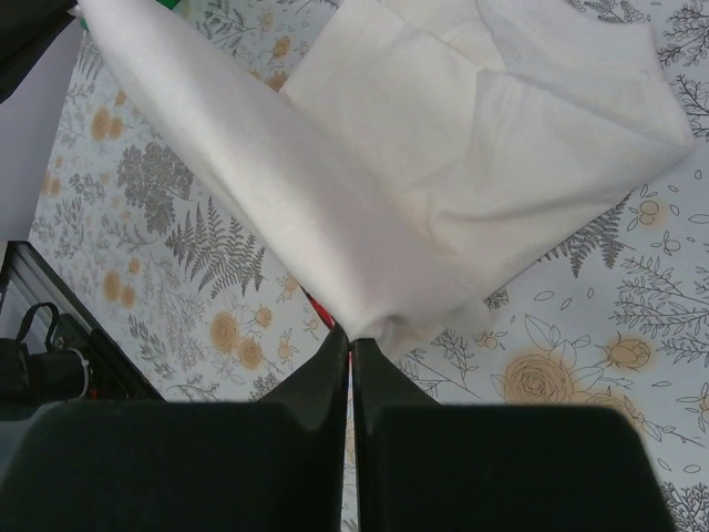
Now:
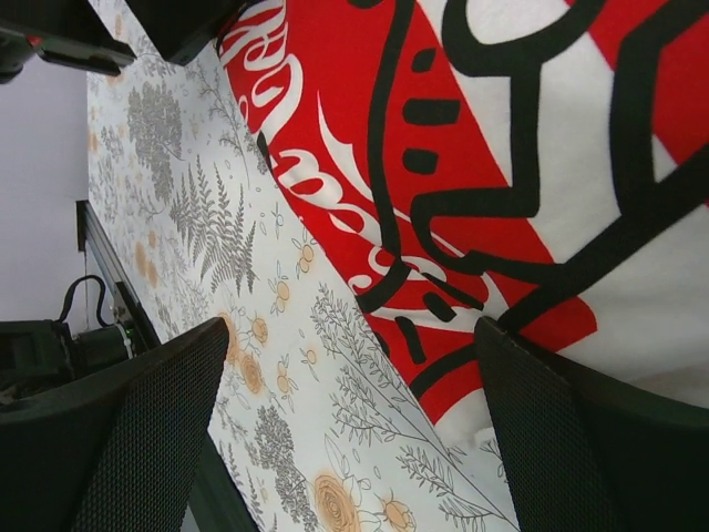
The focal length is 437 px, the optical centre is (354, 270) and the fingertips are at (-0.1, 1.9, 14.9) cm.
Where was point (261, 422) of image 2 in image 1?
[257, 391]
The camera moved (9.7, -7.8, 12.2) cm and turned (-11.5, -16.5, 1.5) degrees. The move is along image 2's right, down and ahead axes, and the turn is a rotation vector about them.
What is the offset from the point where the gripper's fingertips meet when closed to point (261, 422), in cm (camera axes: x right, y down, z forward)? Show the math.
Same point in image 1: (257, 391)
Lens distortion: small
Without the rotation = (257, 391) rotated by (11.5, 16.5, -1.5) degrees = (388, 299)
Shift in x = 388 - 261 = 127 px
Pixels from centre = 388 - 354 = 34 px
Depth = (focal length · move right - pixels from centre · move ahead) / shift = (437 · 9.7 - 34 · 12.2) / 127 = (4238.9 - 414.8) / 127 = 3824.1 / 127 = 30.1 cm
Right of the camera = (x - centre x) · depth / focal length = (261 - 354) · 30.1 / 437 = -6.4 cm
Down from the camera = (y - centre y) · depth / focal length = (422 - 270) · 30.1 / 437 = 10.5 cm
Offset = (right, down, depth) - fingertips = (-6.4, 10.5, 30.1) - (-0.1, 1.9, 14.9) = (-6.3, 8.6, 15.2) cm
Would the fingertips close on that exact spot? no
